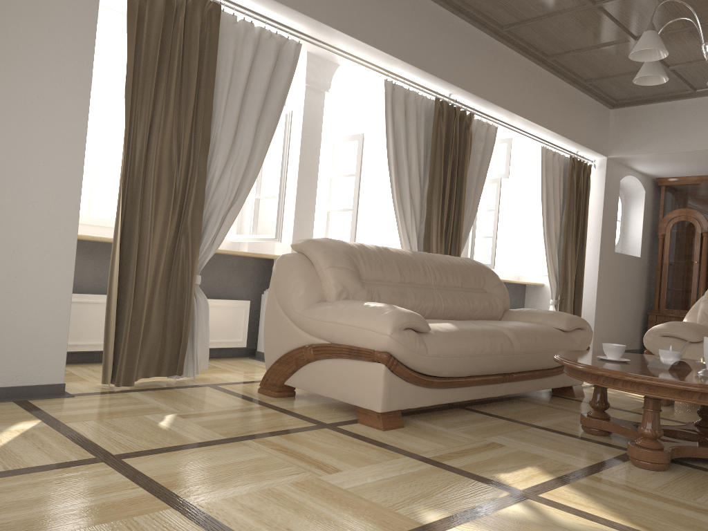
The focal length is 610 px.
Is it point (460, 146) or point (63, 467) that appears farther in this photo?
point (460, 146)

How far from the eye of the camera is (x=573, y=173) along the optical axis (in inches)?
263

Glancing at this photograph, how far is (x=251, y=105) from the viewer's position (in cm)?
382

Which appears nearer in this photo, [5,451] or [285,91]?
[5,451]

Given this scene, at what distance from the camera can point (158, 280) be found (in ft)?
11.1

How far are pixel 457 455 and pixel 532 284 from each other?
16.9 feet

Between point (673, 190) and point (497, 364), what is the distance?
19.1 feet

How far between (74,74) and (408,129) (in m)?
2.67

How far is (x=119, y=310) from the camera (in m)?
3.24

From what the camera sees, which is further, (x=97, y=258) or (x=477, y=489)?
(x=97, y=258)

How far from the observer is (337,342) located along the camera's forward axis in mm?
2998

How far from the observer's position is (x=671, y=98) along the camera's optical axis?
21.5 ft

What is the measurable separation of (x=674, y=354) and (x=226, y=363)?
2847mm

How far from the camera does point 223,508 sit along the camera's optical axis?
1732 millimetres

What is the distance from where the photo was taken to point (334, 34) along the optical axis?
414 cm

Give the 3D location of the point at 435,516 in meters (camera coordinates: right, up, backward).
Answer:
(0.24, -0.74, -1.81)

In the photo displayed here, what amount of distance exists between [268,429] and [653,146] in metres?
5.80

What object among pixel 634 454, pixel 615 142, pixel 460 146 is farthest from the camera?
pixel 615 142

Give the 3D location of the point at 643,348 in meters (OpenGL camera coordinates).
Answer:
(3.82, -1.10, -8.09)

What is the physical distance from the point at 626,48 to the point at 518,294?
10.3 feet

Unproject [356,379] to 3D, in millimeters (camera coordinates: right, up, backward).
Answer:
(11, -536, -2892)

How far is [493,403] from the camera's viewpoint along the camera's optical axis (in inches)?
144

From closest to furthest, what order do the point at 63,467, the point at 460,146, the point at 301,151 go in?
the point at 63,467, the point at 301,151, the point at 460,146
